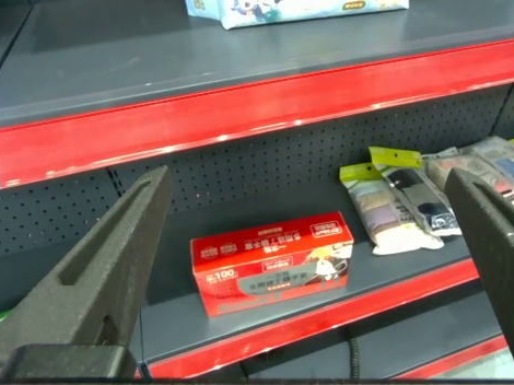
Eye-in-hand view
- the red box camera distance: 0.502 m
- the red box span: 0.228 m
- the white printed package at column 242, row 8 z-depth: 0.338 m
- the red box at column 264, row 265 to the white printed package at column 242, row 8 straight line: 0.324 m
